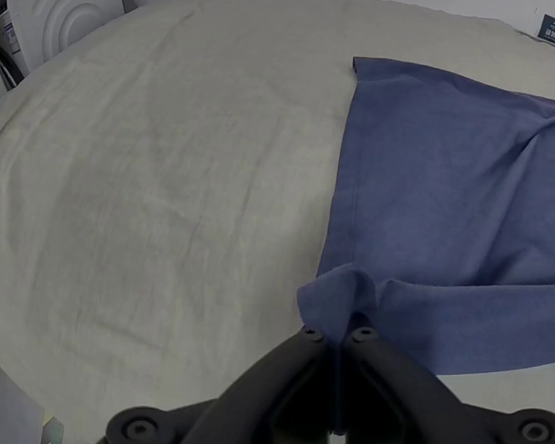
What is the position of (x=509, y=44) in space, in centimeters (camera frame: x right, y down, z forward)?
(59.8, -47.5, 46.6)

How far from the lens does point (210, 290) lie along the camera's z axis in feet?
0.64

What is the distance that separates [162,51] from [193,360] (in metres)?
0.52

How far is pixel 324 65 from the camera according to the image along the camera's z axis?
362 millimetres

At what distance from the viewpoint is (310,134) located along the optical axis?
0.905 ft

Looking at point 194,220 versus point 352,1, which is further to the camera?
point 352,1

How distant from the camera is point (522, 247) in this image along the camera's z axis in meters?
0.17

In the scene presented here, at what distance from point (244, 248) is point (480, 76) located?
1.507 ft

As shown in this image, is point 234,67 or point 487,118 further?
point 234,67

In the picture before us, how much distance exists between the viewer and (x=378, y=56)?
377 millimetres

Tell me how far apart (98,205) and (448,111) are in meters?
0.40

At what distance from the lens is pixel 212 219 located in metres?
0.23

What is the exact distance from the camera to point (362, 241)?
0.20 m

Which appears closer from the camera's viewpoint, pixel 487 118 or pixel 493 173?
pixel 493 173

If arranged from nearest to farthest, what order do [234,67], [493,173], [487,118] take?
[493,173] < [487,118] < [234,67]

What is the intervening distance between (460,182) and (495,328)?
137 mm

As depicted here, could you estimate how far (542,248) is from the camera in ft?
0.53

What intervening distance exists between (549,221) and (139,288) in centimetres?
35.5

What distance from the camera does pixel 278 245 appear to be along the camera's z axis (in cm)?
20.9

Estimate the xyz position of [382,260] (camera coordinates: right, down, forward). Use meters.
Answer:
(0.073, 0.028, 0.190)

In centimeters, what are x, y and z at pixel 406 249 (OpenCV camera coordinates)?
(9.2, 2.1, 18.9)

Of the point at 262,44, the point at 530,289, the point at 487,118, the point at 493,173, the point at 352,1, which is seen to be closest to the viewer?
the point at 530,289

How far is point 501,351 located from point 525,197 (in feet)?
0.51
